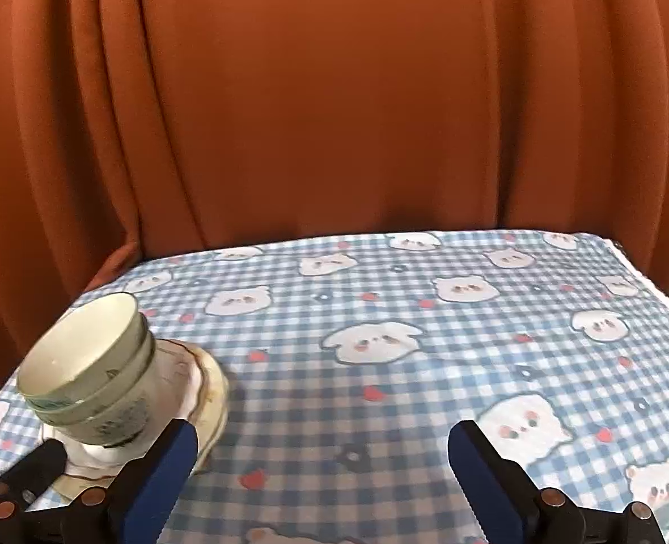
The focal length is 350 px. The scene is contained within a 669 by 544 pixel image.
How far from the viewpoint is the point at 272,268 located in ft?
1.95

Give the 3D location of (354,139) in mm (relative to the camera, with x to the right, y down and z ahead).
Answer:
(37, -242, 604)

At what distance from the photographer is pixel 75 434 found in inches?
7.09

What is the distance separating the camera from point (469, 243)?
65.0cm

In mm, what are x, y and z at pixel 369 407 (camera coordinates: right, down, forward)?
(34, 125, 309)

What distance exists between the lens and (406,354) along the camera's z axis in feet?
1.22

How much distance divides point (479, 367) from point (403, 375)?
8.6 centimetres

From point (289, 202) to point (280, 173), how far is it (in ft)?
0.20

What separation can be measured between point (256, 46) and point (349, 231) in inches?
15.80

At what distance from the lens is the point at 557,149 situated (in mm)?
600

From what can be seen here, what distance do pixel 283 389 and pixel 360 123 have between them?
47.4 centimetres

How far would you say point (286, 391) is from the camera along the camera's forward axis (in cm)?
33.2

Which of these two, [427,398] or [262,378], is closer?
[427,398]

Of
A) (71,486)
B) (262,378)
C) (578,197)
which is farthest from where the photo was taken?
(578,197)

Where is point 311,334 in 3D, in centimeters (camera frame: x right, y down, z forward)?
(-2.8, 7.6, 41.8)

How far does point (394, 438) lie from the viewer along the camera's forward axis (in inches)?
10.81

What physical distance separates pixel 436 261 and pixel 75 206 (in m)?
0.73

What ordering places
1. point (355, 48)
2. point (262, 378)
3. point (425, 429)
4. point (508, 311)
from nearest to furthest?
point (425, 429), point (262, 378), point (508, 311), point (355, 48)

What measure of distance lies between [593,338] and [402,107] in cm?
48.1

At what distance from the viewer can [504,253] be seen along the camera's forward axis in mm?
611

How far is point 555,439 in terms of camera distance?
24.9cm

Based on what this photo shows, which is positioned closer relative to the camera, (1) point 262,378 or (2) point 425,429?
(2) point 425,429
